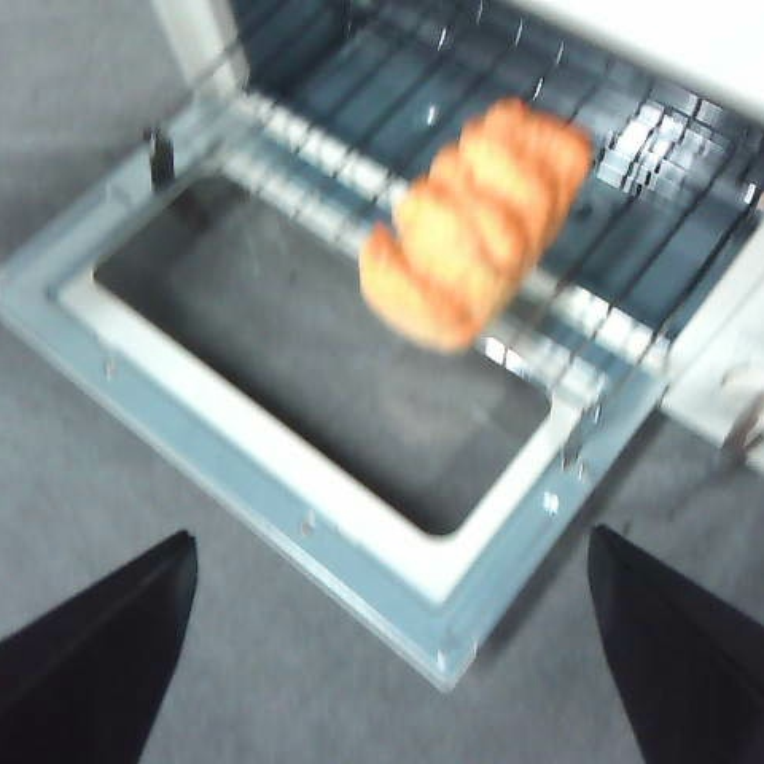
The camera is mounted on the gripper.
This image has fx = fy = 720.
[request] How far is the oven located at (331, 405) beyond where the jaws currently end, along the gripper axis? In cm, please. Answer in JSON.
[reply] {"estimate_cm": 23.4}
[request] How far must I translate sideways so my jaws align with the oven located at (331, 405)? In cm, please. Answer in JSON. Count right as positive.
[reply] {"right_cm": -3.1}
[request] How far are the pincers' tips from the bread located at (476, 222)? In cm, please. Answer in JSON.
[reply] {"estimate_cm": 16.5}
